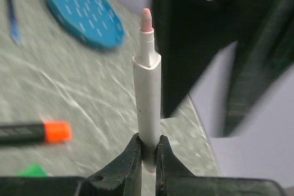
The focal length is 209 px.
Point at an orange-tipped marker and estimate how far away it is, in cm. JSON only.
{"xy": [27, 133], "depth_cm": 24.9}
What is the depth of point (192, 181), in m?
0.033
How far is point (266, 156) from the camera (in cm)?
59.1
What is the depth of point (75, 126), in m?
0.323
